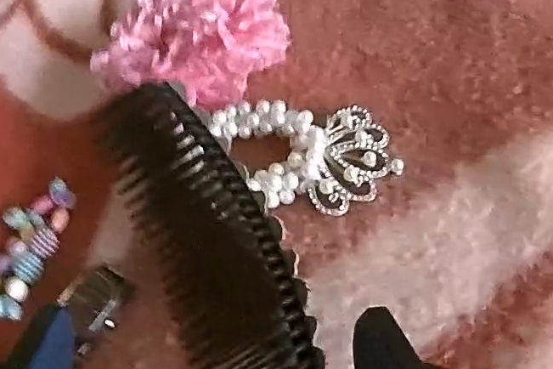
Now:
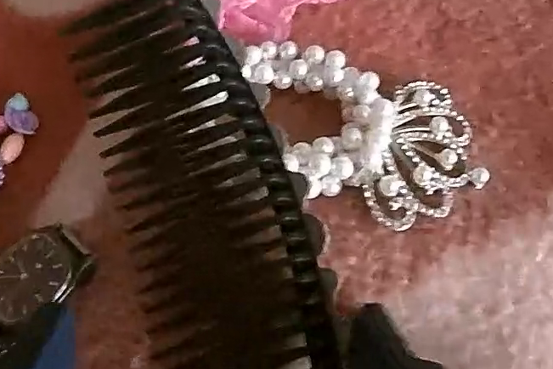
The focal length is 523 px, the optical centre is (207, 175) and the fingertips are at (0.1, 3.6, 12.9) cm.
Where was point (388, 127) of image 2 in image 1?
[321, 147]
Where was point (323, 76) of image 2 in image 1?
[271, 121]
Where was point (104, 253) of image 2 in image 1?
[138, 275]
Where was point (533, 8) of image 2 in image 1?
[434, 27]
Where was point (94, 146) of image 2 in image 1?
[120, 203]
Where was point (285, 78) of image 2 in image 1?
[245, 129]
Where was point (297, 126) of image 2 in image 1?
[258, 158]
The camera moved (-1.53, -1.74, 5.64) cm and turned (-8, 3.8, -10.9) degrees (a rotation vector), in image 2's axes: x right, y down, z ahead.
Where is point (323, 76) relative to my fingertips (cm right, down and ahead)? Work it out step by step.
Match in image 1: (271, 121)
Lens distortion: small
Corrected for the turn = (271, 121) rotated by (8, -3.8, 10.9) degrees = (253, 57)
Disparity in x = 253 − 323 = -70 px
Pixels from centre = 253 − 207 = 46 px
Depth = (focal length × move right − pixels from centre × move ahead) / disparity = (523 × (-1.53) − 46 × 5.64) / (-70) = (-800.19 − 259.44) / (-70) = -1059.63 / (-70) = 15.1 cm
Right of the camera = (x − centre x) × depth / focal length = (323 − 207) × 15.1 / 523 = 3.3 cm
Down from the camera = (y − centre y) × depth / focal length = (76 − 175) × 15.1 / 523 = -2.9 cm
Offset = (right, down, depth) − fingertips = (3.3, -2.9, 15.1) − (0.1, 3.6, 12.9) = (3.2, -6.5, 2.2) cm
Between the fingers? no
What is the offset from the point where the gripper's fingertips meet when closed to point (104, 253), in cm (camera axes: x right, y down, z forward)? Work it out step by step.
Match in image 1: (138, 275)
Lens distortion: small
Corrected for the turn = (138, 275) rotated by (8, -3.8, 10.9) degrees = (93, 184)
Disparity in y = 184 − 253 = -69 px
Pixels from centre = 184 − 175 = 9 px
Depth = (focal length × move down − pixels from centre × move ahead) / disparity = (523 × (-1.74) − 9 × 5.64) / (-69) = (-910.02 − 50.76) / (-69) = -960.78 / (-69) = 13.9 cm
Right of the camera = (x − centre x) × depth / focal length = (104 − 207) × 13.9 / 523 = -2.7 cm
Down from the camera = (y − centre y) × depth / focal length = (253 − 175) × 13.9 / 523 = 2.1 cm
Offset = (right, down, depth) − fingertips = (-2.7, 2.1, 13.9) − (0.1, 3.6, 12.9) = (-2.8, -1.5, 1.0) cm
Between the fingers? maybe
